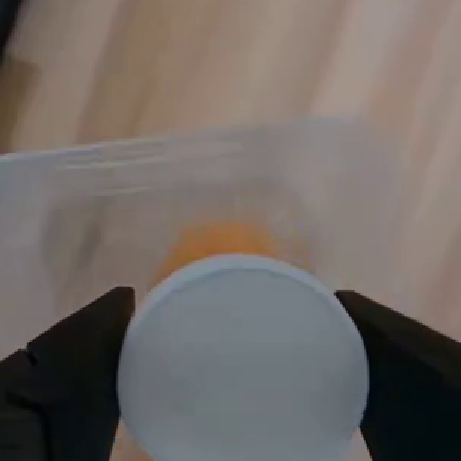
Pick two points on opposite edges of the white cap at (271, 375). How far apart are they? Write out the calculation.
Physical size ≈ 4.3 cm
Opposite edges: (118, 375), (368, 375)
Size in pixels = 368 − 118 = 250 px
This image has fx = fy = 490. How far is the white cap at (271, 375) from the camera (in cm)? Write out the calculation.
Distance from the camera = focal length × physical size ÷ size in pixels = 490 × 4.3 ÷ 250 = 8.4 cm
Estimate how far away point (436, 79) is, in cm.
21.1
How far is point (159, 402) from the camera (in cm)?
8.3
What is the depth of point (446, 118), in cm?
21.2
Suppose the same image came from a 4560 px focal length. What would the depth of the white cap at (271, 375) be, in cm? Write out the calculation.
Distance from the camera = focal length × physical size ÷ size in pixels = 4560 × 4.3 ÷ 250 = 78.4 cm
